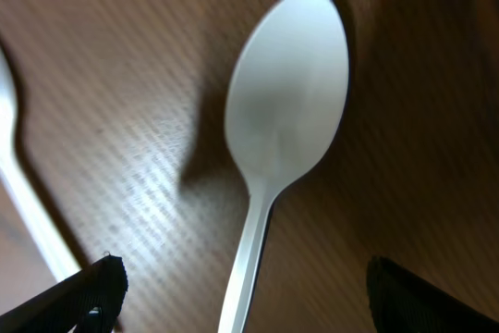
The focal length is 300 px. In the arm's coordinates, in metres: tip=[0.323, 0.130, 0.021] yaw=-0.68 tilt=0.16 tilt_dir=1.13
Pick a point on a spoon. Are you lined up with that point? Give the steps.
Spoon: pixel (290, 78)
Spot straight below the gripper: (243, 225)
Gap right in the picture ≈ 0.016 m
Gap up in the picture ≈ 0.059 m
Picture right, in the arm's axes = (cos(yaw), sin(yaw)) = (cos(-0.68), sin(-0.68)) = (0.778, -0.629)
Picture up, in the arm's axes = (-sin(yaw), cos(yaw)) = (0.629, 0.778)
Move = gap right × picture right + gap up × picture up = 0.016 × (0.778, -0.629) + 0.059 × (0.629, 0.778) = (0.050, 0.036) m
Target = tip + move = (0.323, 0.130) + (0.050, 0.036) = (0.373, 0.166) m
Length of the move = √(0.050² + 0.036²) = 0.062 m
Lined up (within 0.02 m)? 0.062 ≥ 0.02, so no
